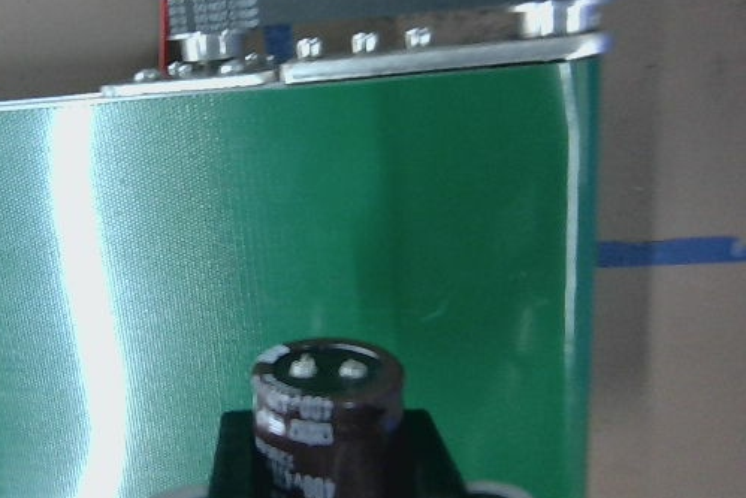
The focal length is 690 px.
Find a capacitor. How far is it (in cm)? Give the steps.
Position in the image: (326, 395)
Opposite edges: (254, 447), (392, 447)
Size in pixels = 392 - 254 = 138 px
Real size ~ 2.7 cm
Depth = focal length * real size / size in pixels = 690 * 2.7 / 138 = 13.5 cm
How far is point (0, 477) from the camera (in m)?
0.231
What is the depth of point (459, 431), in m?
0.203
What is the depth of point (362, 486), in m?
0.126
